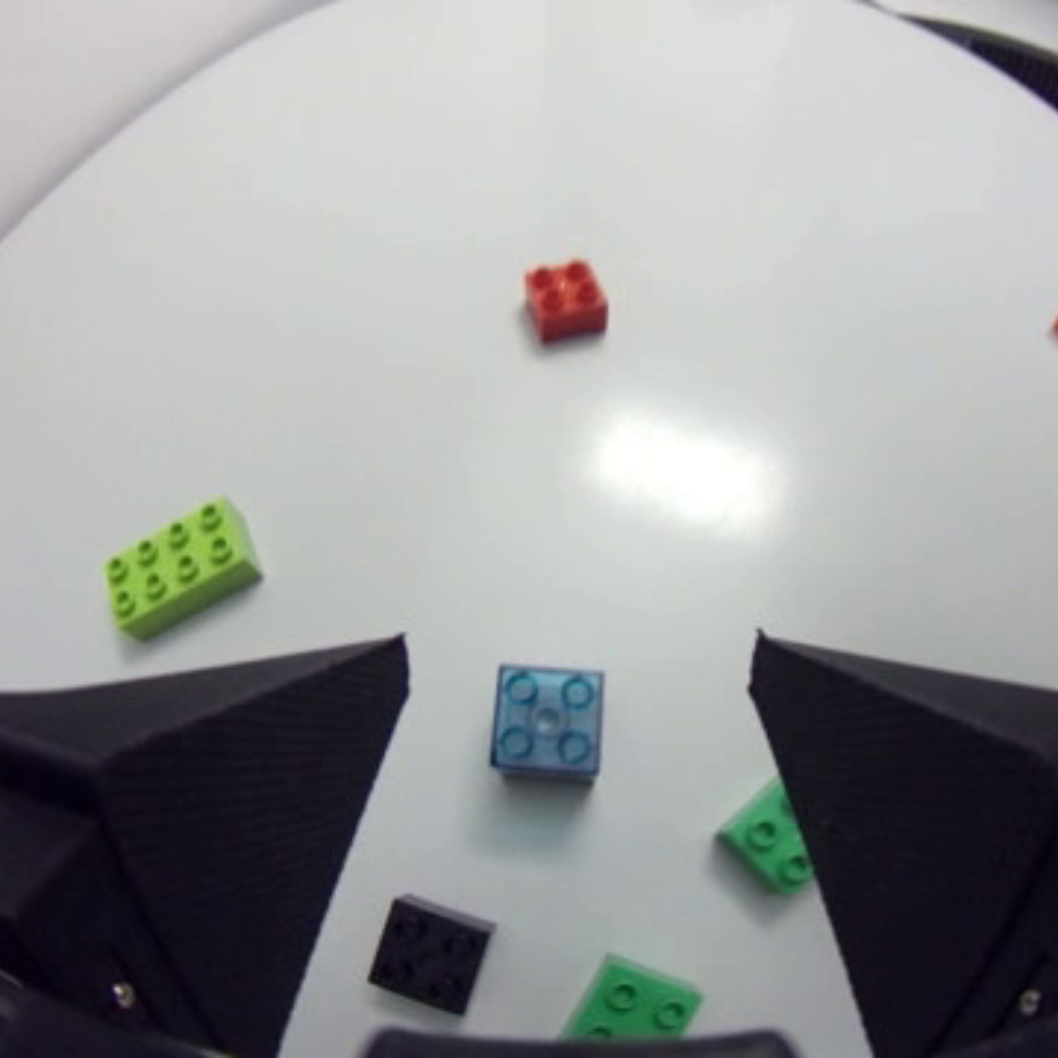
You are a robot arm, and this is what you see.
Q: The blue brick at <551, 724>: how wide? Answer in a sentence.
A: The estimated width of the blue brick at <551, 724> is 3.0 cm.
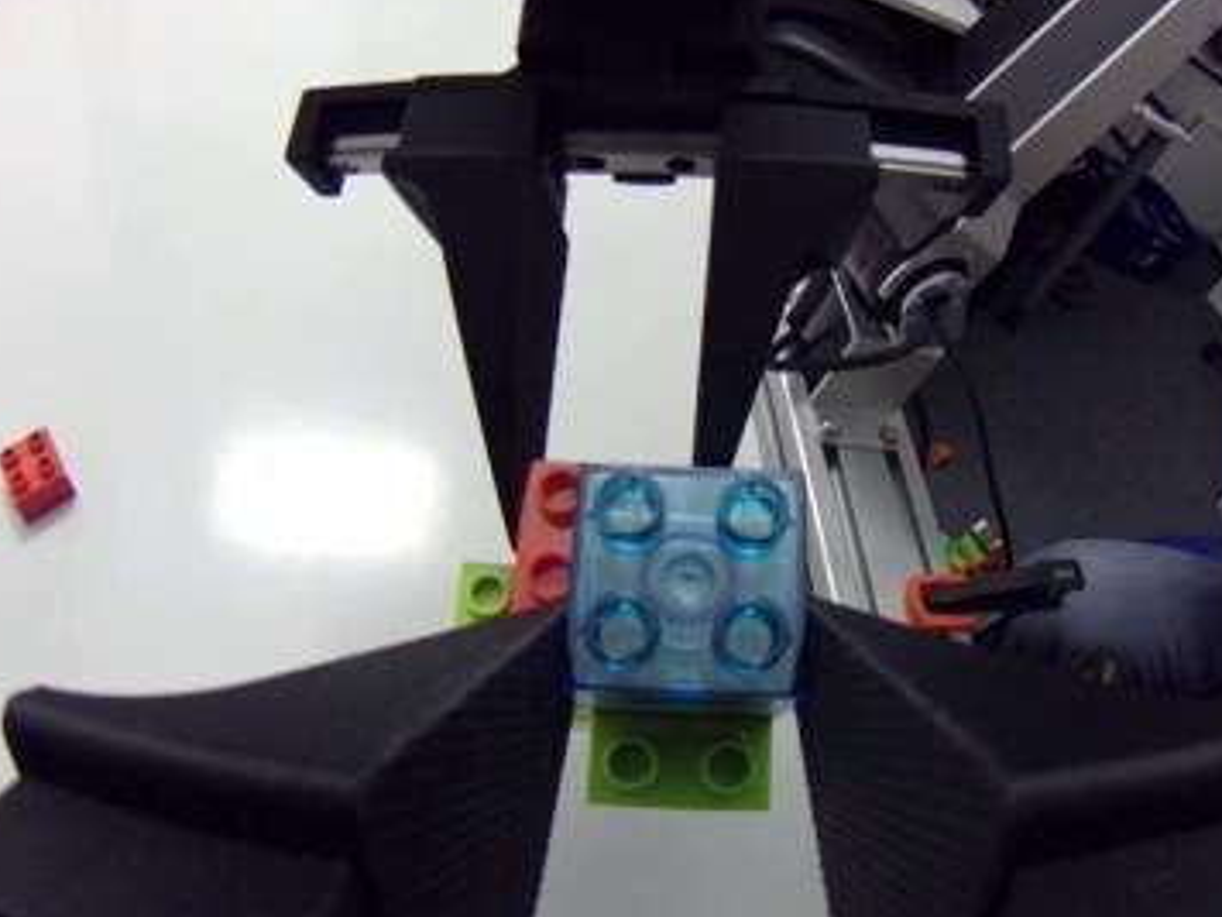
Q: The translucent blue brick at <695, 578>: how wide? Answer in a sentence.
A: The estimated width of the translucent blue brick at <695, 578> is 3.0 cm.
